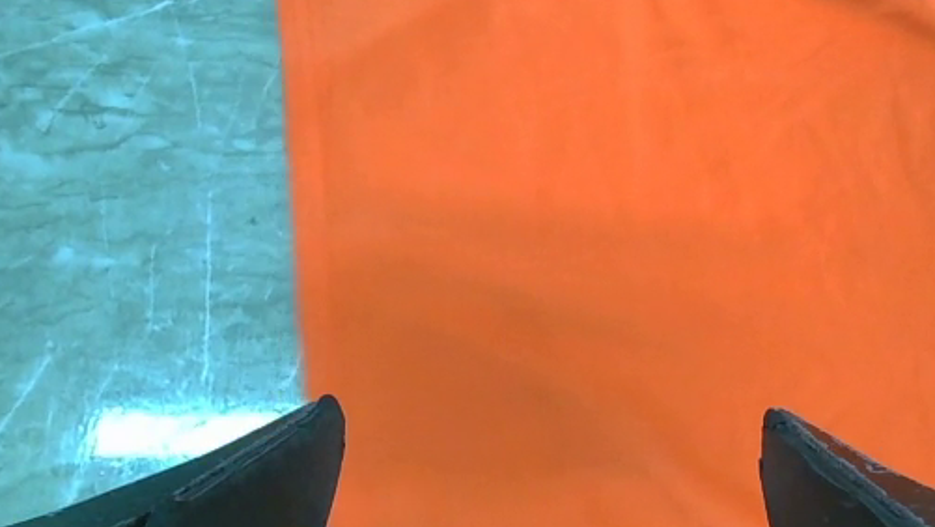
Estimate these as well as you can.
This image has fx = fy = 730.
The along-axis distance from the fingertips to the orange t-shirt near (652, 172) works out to 258 millimetres.
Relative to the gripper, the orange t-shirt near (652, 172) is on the right.
